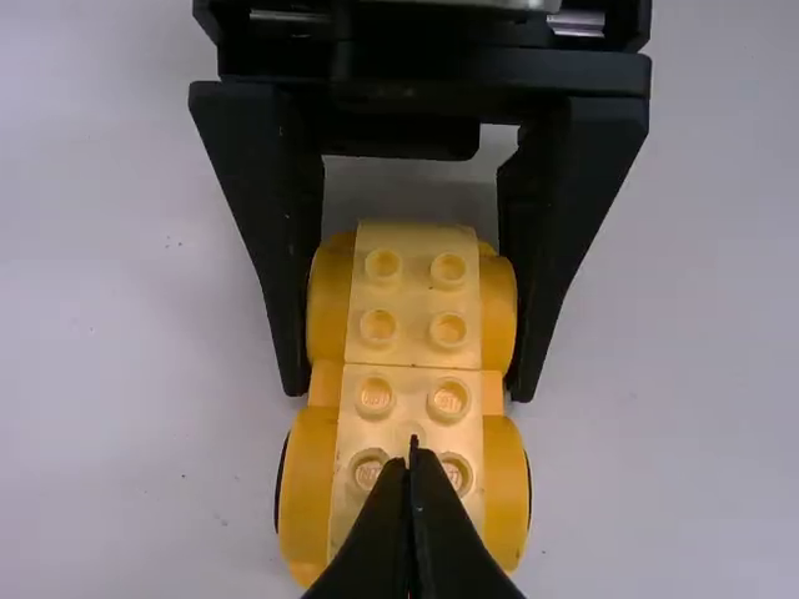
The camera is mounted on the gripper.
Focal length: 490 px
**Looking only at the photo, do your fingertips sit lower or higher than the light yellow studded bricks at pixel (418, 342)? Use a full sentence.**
In the photo, the fingertips appear lower than the light yellow studded bricks at pixel (418, 342).

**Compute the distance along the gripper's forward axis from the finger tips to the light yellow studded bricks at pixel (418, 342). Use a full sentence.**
The along-axis distance from the fingertips to the light yellow studded bricks at pixel (418, 342) works out to 28 millimetres.

